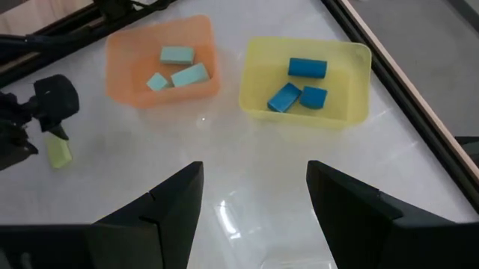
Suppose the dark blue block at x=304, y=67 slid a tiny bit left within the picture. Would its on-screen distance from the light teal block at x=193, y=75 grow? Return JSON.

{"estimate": "no"}

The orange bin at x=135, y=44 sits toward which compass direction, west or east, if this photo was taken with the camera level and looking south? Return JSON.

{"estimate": "east"}

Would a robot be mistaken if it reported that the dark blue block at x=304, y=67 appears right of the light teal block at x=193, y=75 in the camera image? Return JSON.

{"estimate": "no"}

